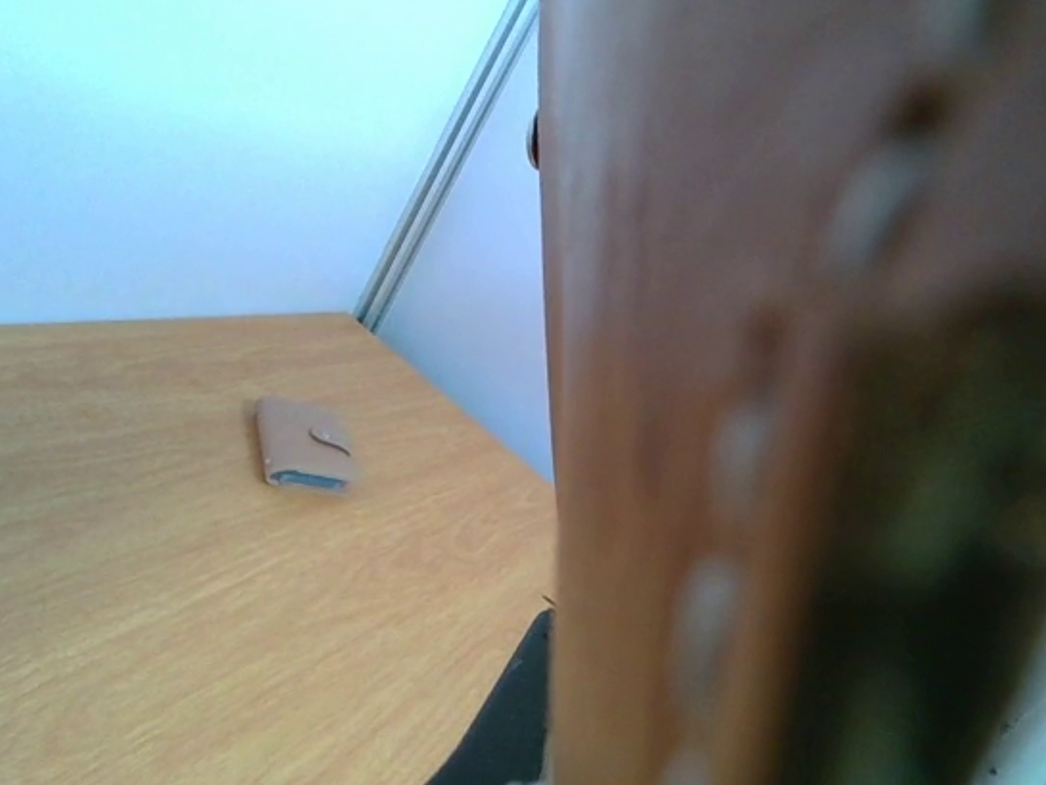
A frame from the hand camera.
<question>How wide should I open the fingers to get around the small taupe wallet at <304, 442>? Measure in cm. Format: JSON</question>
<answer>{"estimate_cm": 7.7}</answer>
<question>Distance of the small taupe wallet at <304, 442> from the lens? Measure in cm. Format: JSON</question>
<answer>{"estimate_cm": 65.6}</answer>
